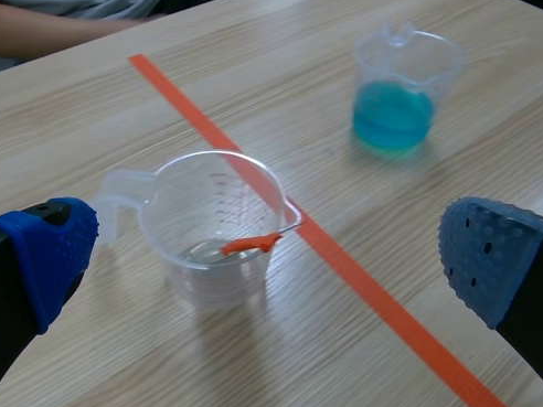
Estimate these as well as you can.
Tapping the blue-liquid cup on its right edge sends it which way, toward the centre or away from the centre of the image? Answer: toward the centre
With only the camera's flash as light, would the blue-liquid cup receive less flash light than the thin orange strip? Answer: yes
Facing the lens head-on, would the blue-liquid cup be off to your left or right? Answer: left
